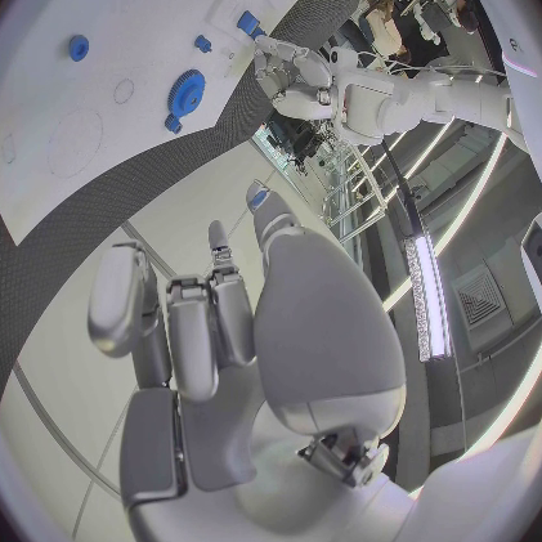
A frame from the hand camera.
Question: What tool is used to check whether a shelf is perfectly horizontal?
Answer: A spirit level

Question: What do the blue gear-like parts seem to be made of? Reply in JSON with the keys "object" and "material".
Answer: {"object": "blue gear-like parts", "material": "plastic"}

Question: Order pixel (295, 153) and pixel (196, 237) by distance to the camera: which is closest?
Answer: Pixel (196, 237).

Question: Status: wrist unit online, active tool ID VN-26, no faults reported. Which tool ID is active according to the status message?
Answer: VN-26

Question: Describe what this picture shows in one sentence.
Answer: A wide-angle view from a robot's wrist shows a grey and white robotic hand in front, a second robotic hand near the edge of a white surface with blue gear-like parts on it, and a room with bright strip lights behind.

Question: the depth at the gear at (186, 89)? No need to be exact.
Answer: Roughly 16 cm.

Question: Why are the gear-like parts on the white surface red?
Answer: They aren't red; the parts on the white surface are blue.

